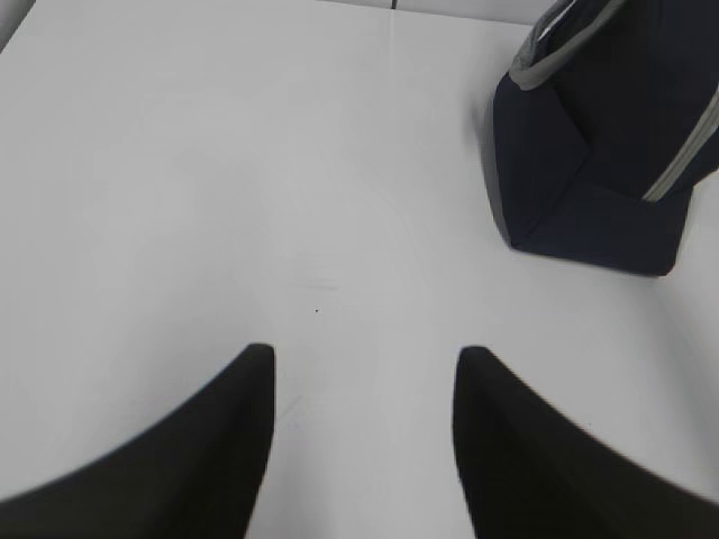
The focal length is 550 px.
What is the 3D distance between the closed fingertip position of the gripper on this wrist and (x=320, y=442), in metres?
0.242

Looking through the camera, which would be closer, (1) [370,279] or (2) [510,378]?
(2) [510,378]

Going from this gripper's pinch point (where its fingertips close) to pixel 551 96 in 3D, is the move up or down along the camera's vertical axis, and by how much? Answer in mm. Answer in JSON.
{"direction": "up", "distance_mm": 150}

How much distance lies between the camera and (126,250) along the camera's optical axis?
418 millimetres

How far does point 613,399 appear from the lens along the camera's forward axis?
1.261 feet

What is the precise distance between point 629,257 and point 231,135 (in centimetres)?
35.8

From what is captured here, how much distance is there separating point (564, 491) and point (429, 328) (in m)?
0.340

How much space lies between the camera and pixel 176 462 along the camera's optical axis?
0.233 ft

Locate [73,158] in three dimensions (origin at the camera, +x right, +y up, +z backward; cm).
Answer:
(-24.1, 7.8, -46.9)

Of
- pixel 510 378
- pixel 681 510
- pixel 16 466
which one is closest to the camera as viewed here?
pixel 681 510

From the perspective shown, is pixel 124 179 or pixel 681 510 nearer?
pixel 681 510

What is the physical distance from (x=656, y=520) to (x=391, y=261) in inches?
14.95

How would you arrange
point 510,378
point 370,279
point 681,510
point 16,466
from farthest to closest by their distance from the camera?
1. point 370,279
2. point 16,466
3. point 510,378
4. point 681,510

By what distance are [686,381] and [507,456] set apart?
382 millimetres

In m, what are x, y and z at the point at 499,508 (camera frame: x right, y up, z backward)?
(0.023, -0.042, -0.090)

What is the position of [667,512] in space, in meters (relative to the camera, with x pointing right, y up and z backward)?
(0.034, -0.029, -0.061)

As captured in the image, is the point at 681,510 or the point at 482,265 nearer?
the point at 681,510

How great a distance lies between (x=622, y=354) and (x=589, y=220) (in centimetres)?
10.3

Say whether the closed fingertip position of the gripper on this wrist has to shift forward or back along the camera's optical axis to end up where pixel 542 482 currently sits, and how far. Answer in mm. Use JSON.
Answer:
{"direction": "back", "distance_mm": 49}

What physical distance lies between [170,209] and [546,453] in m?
0.415

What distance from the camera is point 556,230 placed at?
438 mm

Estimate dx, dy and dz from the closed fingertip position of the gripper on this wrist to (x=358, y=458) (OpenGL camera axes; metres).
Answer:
(-0.003, -0.096, -0.221)

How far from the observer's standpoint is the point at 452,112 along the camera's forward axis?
1.839 feet

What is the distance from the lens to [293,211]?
45.9cm

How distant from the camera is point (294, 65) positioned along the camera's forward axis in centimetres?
58.3

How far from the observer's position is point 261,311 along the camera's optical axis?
1.304 ft

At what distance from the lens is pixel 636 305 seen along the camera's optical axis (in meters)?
0.436
